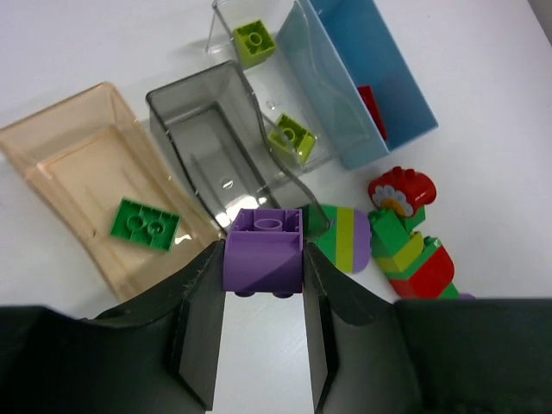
Should I advise someone starting from the purple lego @ (263, 249) to search to the right in the image for the dark green lego @ (148, 226)? Answer in JSON.

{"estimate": "no"}

To close the horizontal gap between the dark green lego @ (148, 226) and the gripper by moving only the gripper, should it be shifted right or left? Answer in JSON.

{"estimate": "left"}

